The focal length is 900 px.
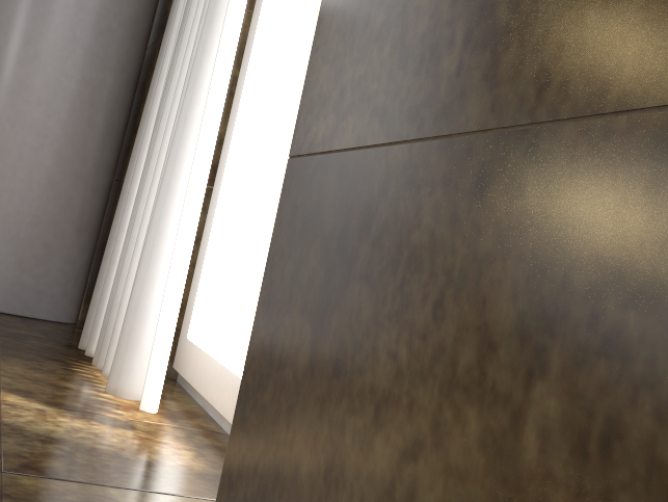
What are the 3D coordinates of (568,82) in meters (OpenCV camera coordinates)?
(0.13, -0.09, 0.48)

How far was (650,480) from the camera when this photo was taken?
0.39m

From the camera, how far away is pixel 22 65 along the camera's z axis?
78.2 inches

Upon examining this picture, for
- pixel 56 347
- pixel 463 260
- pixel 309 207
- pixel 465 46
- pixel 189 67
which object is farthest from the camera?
pixel 56 347

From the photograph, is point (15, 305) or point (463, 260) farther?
point (15, 305)

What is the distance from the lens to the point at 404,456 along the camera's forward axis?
59cm

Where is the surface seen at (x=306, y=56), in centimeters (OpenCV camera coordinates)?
(-5, -39, 177)

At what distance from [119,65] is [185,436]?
111 centimetres

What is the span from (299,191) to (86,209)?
136 centimetres

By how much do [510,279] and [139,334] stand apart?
2.72ft

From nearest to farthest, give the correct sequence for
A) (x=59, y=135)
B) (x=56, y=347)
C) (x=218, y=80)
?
(x=218, y=80), (x=56, y=347), (x=59, y=135)

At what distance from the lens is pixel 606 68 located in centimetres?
46

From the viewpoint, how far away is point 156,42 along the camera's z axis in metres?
2.18

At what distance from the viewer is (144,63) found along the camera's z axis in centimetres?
229

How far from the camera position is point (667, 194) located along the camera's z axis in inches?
15.8

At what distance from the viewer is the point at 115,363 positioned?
49.3 inches

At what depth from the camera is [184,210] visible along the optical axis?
48.4 inches

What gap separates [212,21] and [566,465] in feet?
3.17

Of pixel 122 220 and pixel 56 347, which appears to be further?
pixel 56 347

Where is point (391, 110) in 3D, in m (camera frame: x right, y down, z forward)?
(0.05, -0.11, 0.70)

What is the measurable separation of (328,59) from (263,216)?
0.91 meters

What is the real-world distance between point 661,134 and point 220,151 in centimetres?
137

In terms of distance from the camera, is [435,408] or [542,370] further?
[435,408]
